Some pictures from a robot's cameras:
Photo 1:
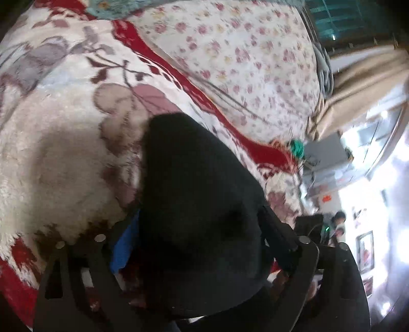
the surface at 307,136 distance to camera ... 0.813 m.
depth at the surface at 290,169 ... 0.622 m.
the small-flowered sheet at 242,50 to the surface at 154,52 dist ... 0.276 m.
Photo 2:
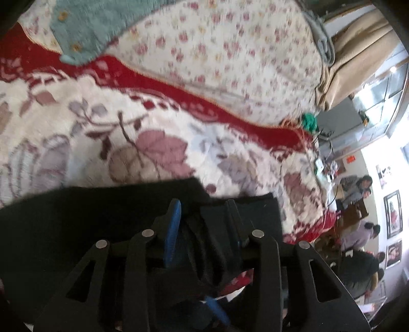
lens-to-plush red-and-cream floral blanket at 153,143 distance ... 0.230 m.
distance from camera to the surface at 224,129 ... 0.394 m.
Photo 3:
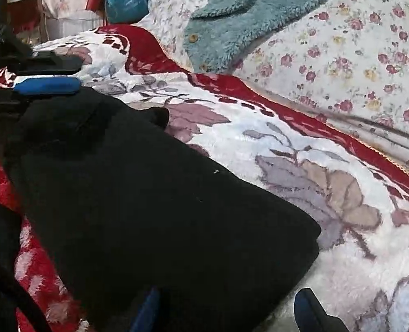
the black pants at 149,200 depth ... 0.139 m.
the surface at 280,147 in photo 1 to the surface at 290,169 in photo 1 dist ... 0.118 m.
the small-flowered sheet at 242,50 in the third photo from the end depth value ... 0.389 m.
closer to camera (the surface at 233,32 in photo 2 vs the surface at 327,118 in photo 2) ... The surface at 233,32 in photo 2.
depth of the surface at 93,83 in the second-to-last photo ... 0.186 m.
